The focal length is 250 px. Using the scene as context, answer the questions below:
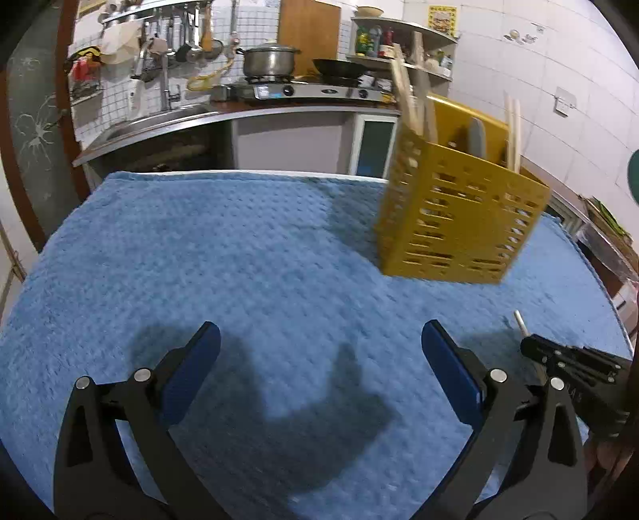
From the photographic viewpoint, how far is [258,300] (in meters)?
0.194

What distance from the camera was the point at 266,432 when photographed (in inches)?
4.72

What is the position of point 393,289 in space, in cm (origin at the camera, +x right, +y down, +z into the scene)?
(6.8, 3.1, 21.6)

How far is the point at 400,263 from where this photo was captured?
0.217 meters

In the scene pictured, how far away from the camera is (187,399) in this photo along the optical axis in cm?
7.0

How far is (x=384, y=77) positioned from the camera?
1425 mm

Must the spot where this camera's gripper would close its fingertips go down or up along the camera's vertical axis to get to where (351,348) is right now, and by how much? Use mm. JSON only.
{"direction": "down", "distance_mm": 33}

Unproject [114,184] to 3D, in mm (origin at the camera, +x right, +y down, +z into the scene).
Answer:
(-352, -121, 302)

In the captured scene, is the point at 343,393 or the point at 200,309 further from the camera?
the point at 200,309

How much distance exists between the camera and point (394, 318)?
0.631 ft

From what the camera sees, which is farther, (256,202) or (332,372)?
(256,202)

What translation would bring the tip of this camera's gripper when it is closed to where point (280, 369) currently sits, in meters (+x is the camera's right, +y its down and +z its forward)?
(-0.026, 0.043, 0.024)

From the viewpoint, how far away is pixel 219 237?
245mm

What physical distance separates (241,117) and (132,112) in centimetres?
69.3

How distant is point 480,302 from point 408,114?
19.6 centimetres

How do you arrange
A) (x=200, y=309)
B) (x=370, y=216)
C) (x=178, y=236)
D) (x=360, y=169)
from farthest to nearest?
(x=360, y=169), (x=370, y=216), (x=178, y=236), (x=200, y=309)

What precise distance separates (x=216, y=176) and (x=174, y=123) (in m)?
0.551

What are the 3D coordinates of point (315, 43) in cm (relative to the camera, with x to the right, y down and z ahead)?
(-2.2, -131.7, 111.9)

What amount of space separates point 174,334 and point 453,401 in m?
0.184

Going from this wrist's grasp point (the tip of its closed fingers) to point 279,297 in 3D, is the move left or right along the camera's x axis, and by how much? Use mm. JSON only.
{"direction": "left", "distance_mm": 32}

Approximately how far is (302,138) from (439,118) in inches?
37.26

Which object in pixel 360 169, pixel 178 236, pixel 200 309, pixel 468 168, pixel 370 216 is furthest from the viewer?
pixel 360 169

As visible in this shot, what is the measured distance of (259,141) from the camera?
0.909 m

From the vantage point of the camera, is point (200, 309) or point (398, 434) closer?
point (398, 434)

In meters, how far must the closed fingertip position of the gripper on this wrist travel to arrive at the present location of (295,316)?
0.060

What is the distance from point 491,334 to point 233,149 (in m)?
0.949

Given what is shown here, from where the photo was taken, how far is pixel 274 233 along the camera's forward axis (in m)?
0.258
